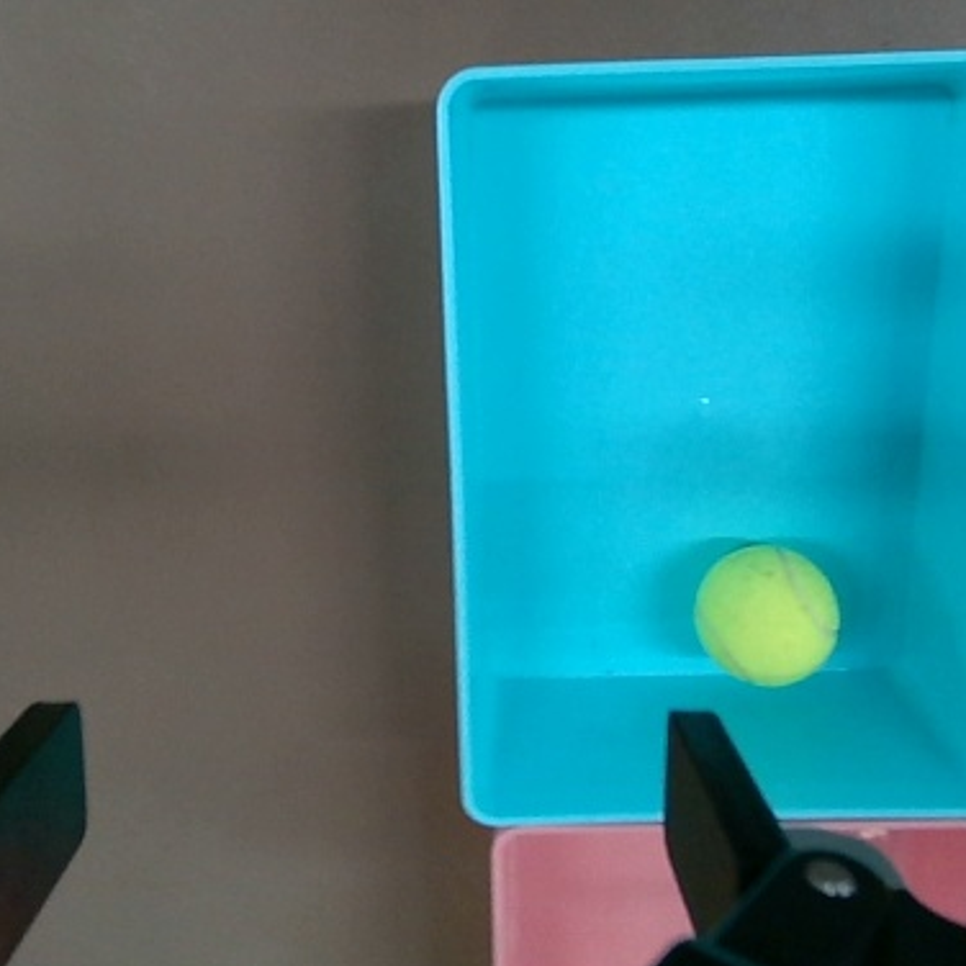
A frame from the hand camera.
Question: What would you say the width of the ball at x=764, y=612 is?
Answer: 6.5 cm

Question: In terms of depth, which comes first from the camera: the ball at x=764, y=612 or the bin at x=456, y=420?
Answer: the bin

